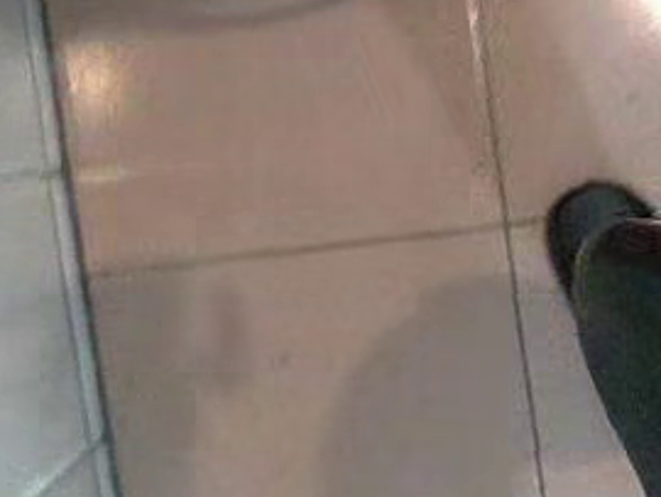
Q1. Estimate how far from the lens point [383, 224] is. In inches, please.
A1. Roughly 26.4 in from the viewpoint.

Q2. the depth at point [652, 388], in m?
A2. 0.095 m from the camera.

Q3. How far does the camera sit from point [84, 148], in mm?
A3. 698 mm.

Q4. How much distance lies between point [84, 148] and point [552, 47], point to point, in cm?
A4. About 32.3 cm apart.

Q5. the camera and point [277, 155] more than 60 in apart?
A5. No.

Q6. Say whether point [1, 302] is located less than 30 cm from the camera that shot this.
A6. No.

